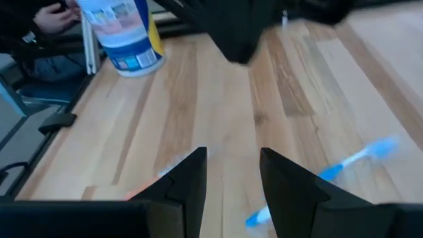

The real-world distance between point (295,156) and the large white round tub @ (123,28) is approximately 0.334 m.
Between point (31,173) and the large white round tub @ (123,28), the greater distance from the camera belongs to the large white round tub @ (123,28).
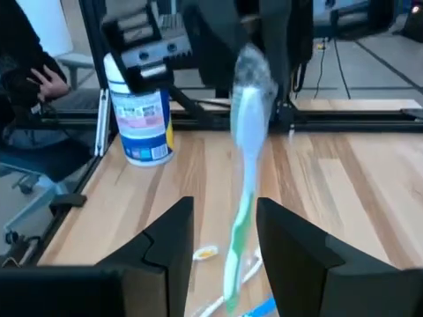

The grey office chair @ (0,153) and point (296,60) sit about 1.424 m from each other.
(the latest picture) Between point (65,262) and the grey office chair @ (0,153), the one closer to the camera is point (65,262).
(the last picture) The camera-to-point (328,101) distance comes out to 0.798 m.
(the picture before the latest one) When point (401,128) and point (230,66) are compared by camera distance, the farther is point (230,66).
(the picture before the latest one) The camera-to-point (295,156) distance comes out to 0.263 m.
